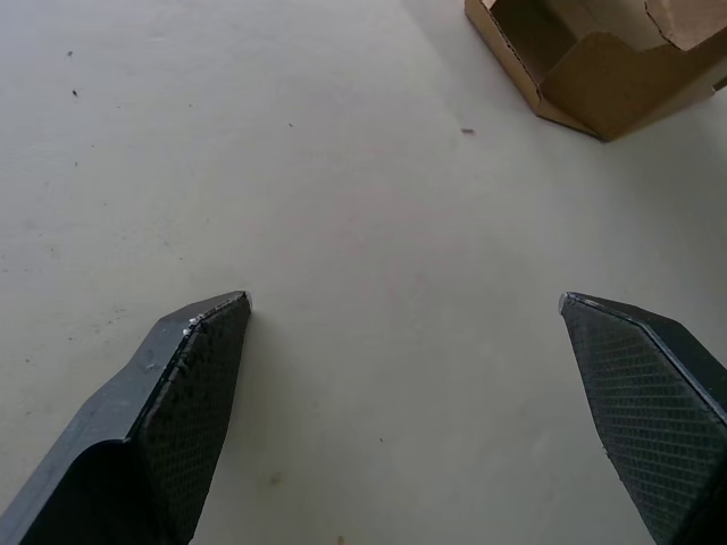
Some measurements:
The surface at (x=297, y=203) or the surface at (x=698, y=510): which one is farther away from the camera? Tell me briefly. Farther: the surface at (x=297, y=203)
Camera distance of the surface at (x=301, y=229)? Tell me briefly. Approximately 11.6 cm.
What depth does the camera see the surface at (x=457, y=117) at? Tell me briefly. Around 16.5 cm.
Depth-wise, the surface at (x=244, y=92) or the surface at (x=361, y=348): which comes first? Tell me briefly. The surface at (x=361, y=348), I think.
Straight-line distance, the surface at (x=457, y=117) to the surface at (x=193, y=185)? Tell me briefly. Close to 10.0 cm.
distance the surface at (x=361, y=348) and the surface at (x=301, y=229)
Tell me briefly. Looks like 3.4 cm.
Give me the direct distance from the surface at (x=244, y=92) to the surface at (x=698, y=510). Tell me briefly. About 13.5 cm apart.
